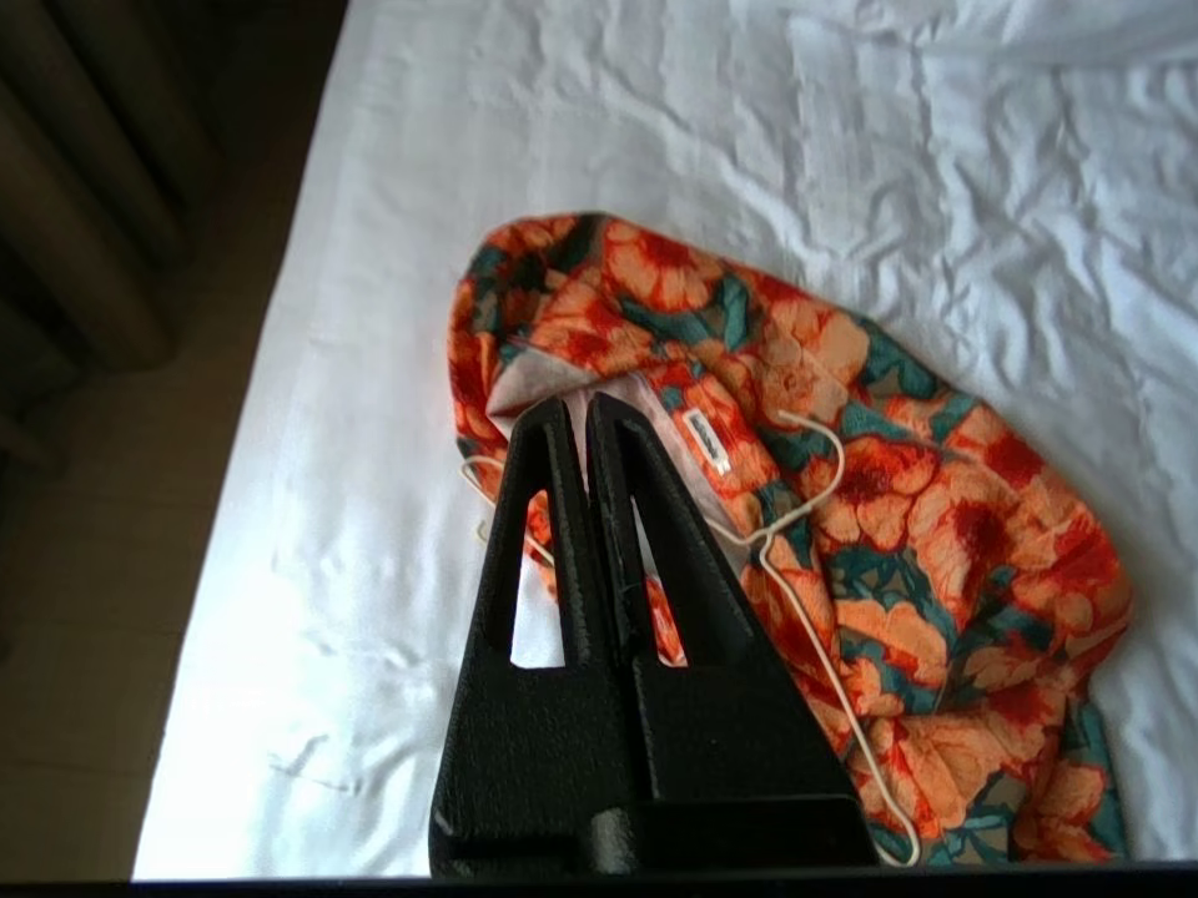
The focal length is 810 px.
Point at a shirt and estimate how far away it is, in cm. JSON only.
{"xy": [906, 524], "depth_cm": 56.7}
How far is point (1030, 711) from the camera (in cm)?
53.3
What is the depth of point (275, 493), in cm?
65.6
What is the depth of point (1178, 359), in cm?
64.5
